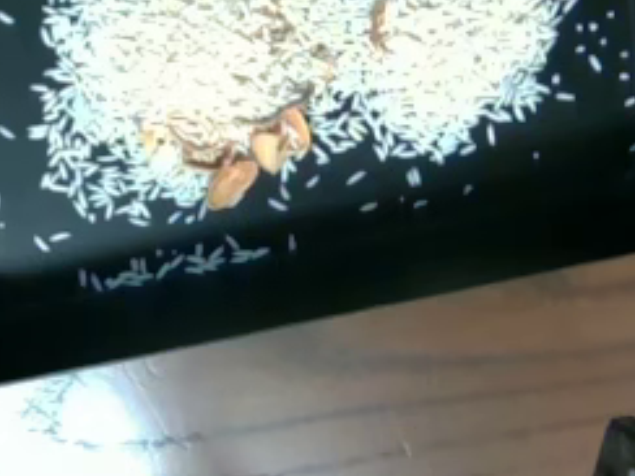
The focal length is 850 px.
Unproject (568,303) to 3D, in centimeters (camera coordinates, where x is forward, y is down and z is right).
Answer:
(32.9, 2.3, 8.8)

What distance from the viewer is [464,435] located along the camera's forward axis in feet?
1.10

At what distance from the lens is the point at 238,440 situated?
0.32m

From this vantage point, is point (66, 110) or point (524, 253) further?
point (524, 253)

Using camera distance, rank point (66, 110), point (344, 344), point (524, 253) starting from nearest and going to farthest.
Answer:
1. point (66, 110)
2. point (524, 253)
3. point (344, 344)

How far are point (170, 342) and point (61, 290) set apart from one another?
0.05 meters

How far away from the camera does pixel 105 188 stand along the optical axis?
27.9 cm

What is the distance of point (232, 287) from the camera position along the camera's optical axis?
29.3 cm

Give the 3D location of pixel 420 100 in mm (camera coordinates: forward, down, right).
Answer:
(293, -47, 33)

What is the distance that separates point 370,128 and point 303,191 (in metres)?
0.03

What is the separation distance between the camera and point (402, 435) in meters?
0.33

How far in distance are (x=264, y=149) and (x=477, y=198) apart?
77mm

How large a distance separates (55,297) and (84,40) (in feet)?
0.29

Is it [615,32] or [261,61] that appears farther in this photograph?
[615,32]

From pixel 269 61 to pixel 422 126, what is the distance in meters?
0.06

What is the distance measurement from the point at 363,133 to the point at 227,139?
0.151ft

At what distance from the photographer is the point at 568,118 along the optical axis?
0.31 metres

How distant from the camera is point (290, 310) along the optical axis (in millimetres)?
281

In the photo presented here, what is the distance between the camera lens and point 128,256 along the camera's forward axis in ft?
0.94

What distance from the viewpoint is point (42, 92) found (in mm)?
265

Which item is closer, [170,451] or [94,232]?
[94,232]

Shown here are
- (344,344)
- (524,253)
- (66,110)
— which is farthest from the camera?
(344,344)

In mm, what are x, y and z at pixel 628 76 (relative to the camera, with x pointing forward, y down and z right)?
(308, -55, 104)
